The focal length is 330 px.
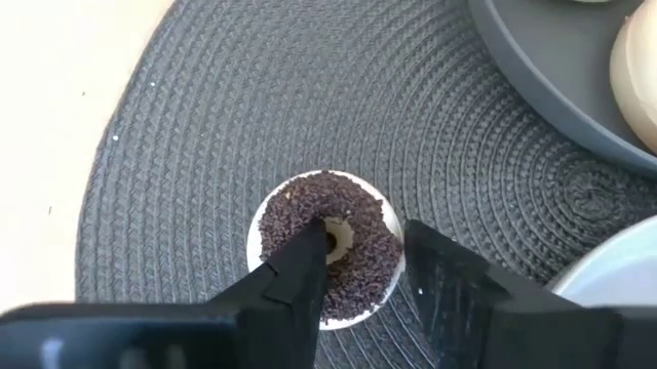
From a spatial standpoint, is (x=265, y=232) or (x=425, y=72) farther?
(x=425, y=72)

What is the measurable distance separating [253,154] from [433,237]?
0.070 metres

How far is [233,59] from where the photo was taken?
0.437 feet

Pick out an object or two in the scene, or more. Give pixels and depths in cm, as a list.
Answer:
- round woven mat [206,134]: 12.6 cm

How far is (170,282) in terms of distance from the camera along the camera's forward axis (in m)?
0.112

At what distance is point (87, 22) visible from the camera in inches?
5.30

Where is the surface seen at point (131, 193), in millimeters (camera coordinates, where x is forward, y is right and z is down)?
(118, -70, 3)

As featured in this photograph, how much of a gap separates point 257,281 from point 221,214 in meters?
0.058

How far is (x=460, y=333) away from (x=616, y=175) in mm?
106

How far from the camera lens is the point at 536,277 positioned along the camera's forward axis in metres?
0.118

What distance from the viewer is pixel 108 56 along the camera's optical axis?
131 mm

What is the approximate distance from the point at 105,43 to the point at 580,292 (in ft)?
0.657

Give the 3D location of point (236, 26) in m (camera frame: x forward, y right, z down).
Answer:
(0.137, -0.038, -0.065)

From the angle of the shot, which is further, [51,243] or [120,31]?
[120,31]

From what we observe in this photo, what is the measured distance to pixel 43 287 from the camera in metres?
0.110

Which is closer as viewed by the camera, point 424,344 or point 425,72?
point 424,344

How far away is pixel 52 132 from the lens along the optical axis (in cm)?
12.3

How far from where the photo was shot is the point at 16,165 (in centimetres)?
12.0
